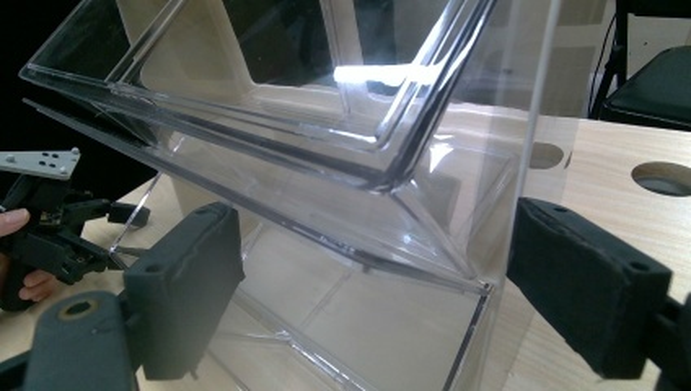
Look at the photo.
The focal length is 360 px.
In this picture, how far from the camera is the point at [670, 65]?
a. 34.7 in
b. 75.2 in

a

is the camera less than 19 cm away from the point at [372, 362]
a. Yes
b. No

b

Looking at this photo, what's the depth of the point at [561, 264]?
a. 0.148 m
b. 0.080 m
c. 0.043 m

b

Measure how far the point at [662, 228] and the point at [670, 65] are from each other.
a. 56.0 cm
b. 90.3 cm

b

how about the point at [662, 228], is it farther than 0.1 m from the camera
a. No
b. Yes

b

